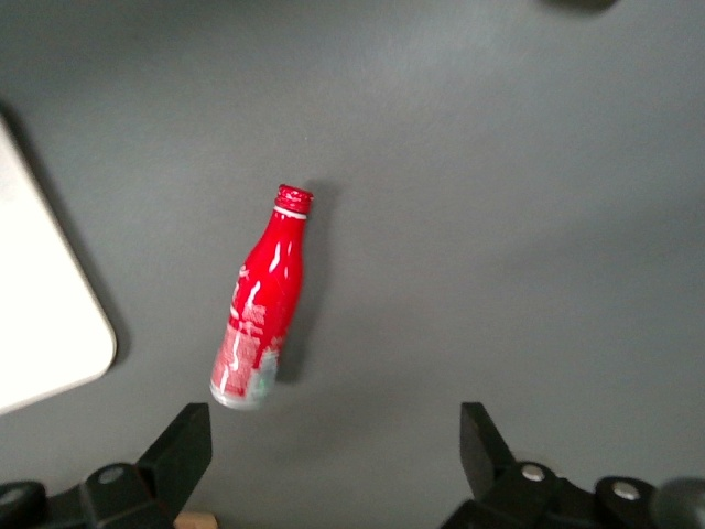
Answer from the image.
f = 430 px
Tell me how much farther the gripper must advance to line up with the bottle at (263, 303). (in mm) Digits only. 166
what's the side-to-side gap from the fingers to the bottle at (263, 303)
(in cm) left by 6.1
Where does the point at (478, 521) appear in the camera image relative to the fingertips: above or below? Below
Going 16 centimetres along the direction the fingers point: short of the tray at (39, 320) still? Yes
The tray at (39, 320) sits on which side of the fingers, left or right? left
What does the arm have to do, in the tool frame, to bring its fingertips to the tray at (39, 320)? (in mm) left by 279, down by 25, forward by 222
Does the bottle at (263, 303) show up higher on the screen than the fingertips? Yes
